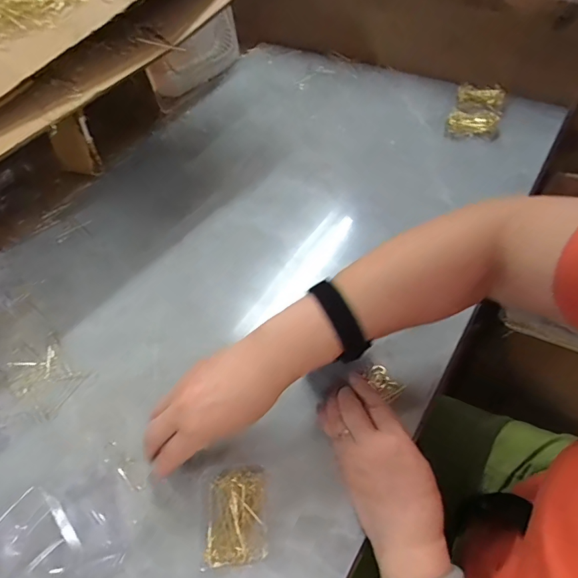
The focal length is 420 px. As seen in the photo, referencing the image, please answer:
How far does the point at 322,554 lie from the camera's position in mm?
347

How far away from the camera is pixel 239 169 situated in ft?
2.211

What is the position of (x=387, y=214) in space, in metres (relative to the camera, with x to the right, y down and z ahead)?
(0.144, -0.108, 0.613)

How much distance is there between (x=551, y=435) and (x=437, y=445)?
0.513ft

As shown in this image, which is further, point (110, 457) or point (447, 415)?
point (447, 415)

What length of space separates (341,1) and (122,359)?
79.1 centimetres

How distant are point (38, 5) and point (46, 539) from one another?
1.787 feet

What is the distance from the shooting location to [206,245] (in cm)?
57.2

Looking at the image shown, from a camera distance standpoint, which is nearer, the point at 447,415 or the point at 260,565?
the point at 260,565

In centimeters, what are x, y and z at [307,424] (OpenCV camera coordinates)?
(1.8, 13.2, 40.8)

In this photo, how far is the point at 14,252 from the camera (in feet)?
1.946

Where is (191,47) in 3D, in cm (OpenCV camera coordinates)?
(-18.6, -45.9, 80.0)

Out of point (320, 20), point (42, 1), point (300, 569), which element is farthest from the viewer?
point (320, 20)

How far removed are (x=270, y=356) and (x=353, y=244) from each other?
0.870 feet

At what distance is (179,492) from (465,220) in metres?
0.341

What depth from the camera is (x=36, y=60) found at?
44.5 centimetres

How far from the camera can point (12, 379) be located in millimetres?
477

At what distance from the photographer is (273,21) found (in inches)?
38.88

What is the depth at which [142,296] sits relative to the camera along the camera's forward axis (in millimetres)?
524

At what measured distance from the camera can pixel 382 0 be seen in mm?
749

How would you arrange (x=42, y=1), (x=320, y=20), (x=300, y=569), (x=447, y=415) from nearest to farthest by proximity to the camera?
(x=300, y=569)
(x=42, y=1)
(x=447, y=415)
(x=320, y=20)

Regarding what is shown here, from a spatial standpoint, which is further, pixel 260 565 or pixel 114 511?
pixel 114 511

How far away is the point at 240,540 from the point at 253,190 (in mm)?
467
